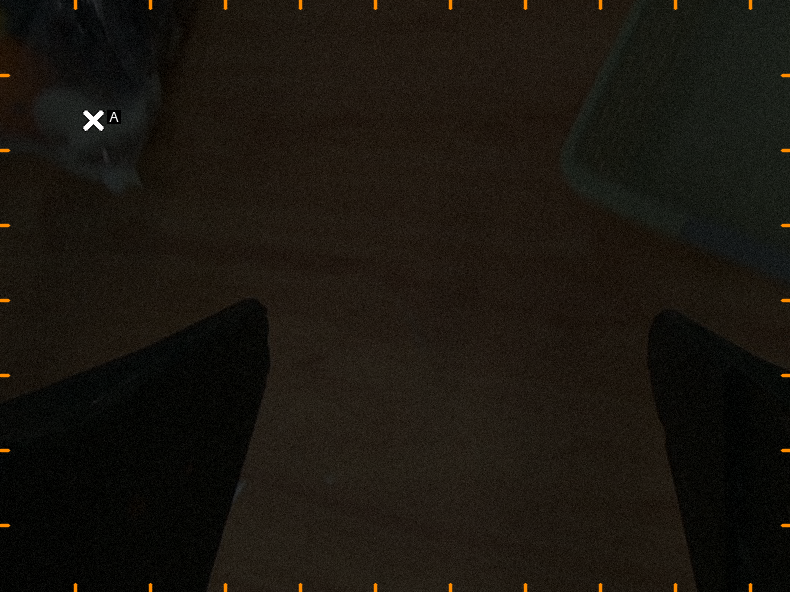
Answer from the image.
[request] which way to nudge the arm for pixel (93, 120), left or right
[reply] Left
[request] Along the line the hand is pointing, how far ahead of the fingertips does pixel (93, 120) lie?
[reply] Approx. 278 mm
